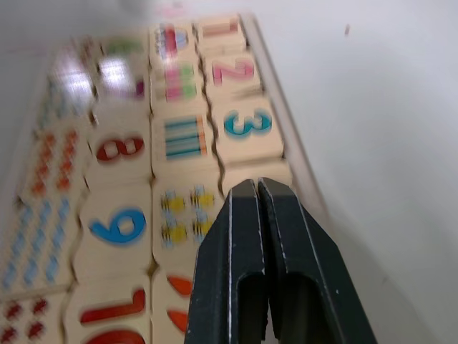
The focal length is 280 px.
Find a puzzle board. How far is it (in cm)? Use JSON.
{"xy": [158, 116], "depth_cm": 13.1}
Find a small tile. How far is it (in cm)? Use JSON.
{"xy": [188, 202], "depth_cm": 10.7}
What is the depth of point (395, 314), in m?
0.087
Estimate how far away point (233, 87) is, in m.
0.138
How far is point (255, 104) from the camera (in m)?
0.132
